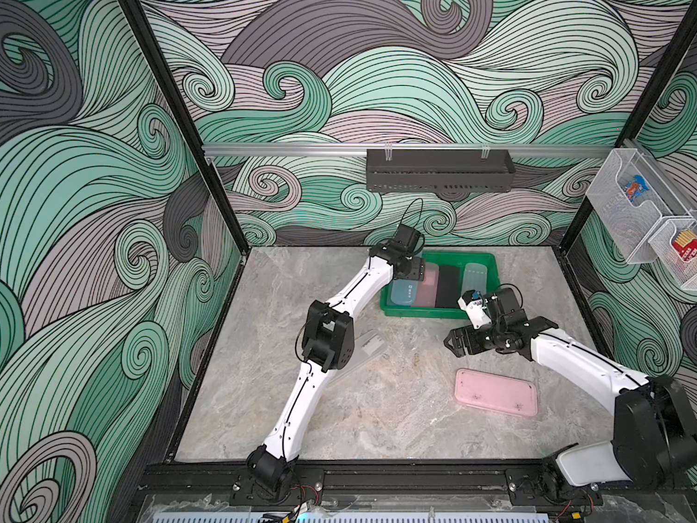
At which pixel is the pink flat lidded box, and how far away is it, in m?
(515, 396), 0.855 m
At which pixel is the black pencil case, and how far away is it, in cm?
(448, 286), 110.6 cm
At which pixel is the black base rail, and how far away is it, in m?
(317, 486), 0.745 m
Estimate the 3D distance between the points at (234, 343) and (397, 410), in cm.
51.4
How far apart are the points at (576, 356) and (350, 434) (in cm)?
55.4
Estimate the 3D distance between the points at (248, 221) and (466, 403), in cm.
93.1
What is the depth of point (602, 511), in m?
0.72
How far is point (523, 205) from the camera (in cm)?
115.2
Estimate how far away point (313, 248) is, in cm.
122.8
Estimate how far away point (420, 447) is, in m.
0.80
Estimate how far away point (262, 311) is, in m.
1.06
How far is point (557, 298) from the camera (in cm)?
109.6
